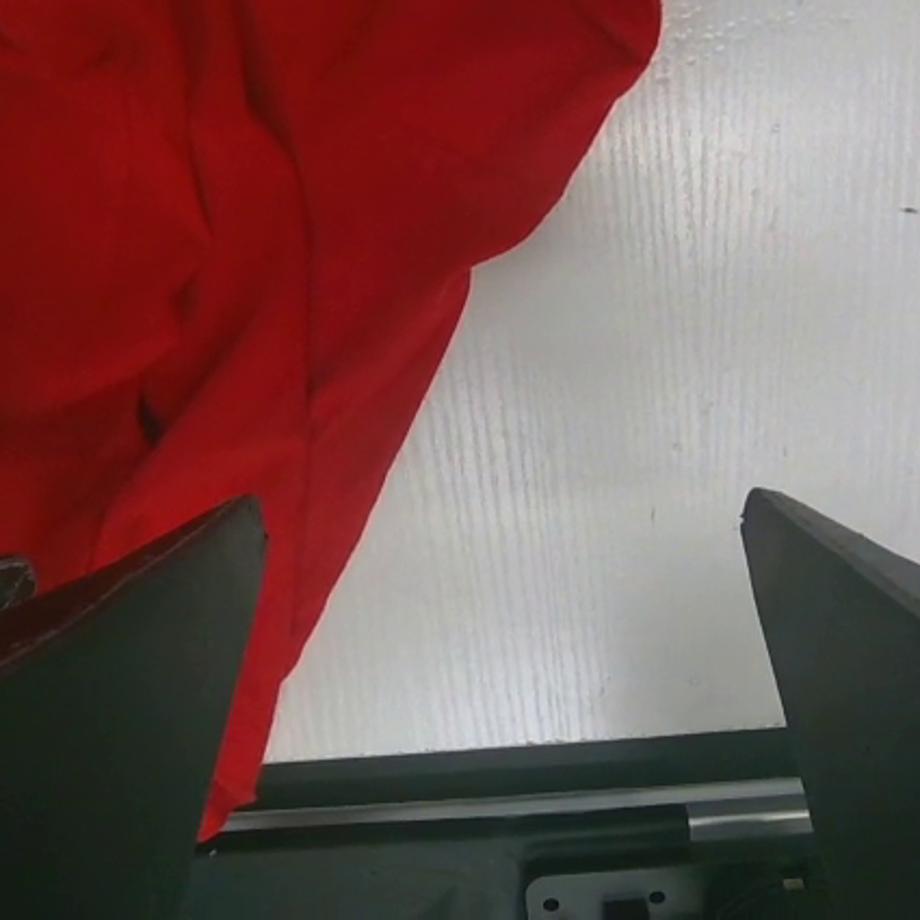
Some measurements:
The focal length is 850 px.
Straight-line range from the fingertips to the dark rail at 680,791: 220 millimeters.
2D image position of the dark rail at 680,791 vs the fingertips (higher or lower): Lower.
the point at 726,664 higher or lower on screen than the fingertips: Lower.
